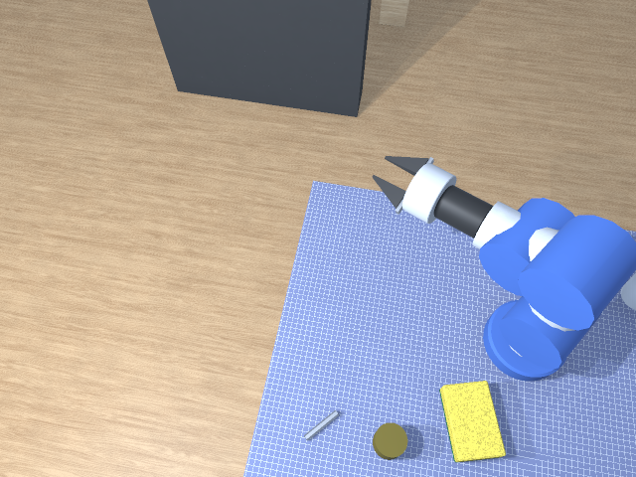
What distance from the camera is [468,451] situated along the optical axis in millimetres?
749

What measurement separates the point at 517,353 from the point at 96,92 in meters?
1.95

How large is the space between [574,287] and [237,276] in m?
1.28

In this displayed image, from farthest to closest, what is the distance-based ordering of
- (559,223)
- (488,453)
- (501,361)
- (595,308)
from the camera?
(501,361)
(488,453)
(559,223)
(595,308)

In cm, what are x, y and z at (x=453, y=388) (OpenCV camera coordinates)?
(20.8, 22.9, 79.1)

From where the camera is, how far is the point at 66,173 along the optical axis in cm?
192.7

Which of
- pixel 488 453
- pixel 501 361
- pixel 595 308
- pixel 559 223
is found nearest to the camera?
pixel 595 308

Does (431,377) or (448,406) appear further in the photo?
(431,377)

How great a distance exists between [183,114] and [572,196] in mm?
1510

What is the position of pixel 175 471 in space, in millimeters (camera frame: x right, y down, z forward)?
(-399, 653, 1448)

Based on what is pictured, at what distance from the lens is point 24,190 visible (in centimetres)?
189.2

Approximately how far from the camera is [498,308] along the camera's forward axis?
2.786 feet

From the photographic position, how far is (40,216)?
6.037ft

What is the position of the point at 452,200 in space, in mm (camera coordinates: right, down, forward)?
(197, -56, 756)

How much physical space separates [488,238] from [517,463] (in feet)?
1.12

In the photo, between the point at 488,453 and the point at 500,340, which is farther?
the point at 500,340

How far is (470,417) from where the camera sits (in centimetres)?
77.1

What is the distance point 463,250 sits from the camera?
3.068 ft

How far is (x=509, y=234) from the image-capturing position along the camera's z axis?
70.3 cm

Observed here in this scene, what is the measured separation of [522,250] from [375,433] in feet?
1.12

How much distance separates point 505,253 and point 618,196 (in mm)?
1450

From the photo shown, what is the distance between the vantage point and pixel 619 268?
598 mm

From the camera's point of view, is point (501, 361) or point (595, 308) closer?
point (595, 308)
